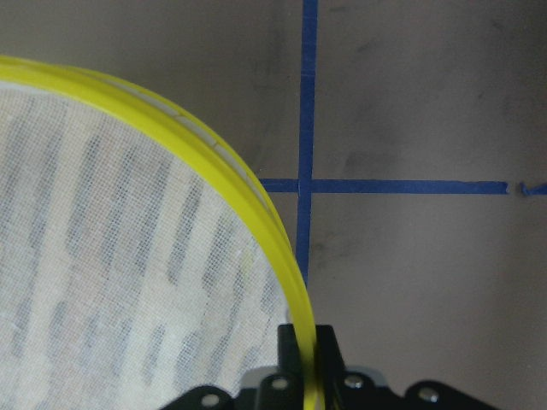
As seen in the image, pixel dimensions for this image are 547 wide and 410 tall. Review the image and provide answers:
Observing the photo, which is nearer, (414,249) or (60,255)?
(60,255)

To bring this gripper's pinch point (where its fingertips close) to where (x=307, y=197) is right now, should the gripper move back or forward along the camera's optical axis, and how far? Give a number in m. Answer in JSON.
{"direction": "forward", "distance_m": 0.130}

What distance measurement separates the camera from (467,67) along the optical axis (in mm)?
277

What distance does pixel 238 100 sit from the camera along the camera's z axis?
272 mm

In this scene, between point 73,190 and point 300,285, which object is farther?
point 73,190

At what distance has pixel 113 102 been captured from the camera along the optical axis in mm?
116

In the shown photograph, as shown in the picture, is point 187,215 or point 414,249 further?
point 414,249

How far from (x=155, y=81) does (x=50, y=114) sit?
132 mm

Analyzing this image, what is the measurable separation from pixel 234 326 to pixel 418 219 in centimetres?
18.6

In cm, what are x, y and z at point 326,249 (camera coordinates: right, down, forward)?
(3.6, 3.6, 29.9)

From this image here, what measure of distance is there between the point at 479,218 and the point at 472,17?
0.473 feet

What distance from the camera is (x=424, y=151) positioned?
288 millimetres

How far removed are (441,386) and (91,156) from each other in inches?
5.52

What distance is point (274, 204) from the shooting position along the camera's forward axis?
0.29m

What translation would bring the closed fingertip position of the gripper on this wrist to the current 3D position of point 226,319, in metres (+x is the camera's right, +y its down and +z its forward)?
(-0.033, -0.011, 0.007)

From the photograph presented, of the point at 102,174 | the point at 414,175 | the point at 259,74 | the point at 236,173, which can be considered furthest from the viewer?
the point at 414,175

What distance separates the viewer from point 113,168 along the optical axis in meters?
0.15

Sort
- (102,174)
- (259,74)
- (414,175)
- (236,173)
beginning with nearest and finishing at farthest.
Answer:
1. (236,173)
2. (102,174)
3. (259,74)
4. (414,175)

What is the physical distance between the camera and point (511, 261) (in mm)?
311

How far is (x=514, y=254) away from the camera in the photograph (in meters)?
0.31

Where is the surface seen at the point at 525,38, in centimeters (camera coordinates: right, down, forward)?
(17.3, -11.5, 27.5)

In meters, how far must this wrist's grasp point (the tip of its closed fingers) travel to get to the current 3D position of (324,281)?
0.15

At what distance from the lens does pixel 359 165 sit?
287 mm

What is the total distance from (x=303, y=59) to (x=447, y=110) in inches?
4.30

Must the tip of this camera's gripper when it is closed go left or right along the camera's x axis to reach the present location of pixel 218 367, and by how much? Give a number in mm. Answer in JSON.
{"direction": "left", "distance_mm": 37}

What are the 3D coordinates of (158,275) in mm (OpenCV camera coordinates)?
(-50, 31, 165)

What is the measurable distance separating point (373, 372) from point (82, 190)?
0.408 feet
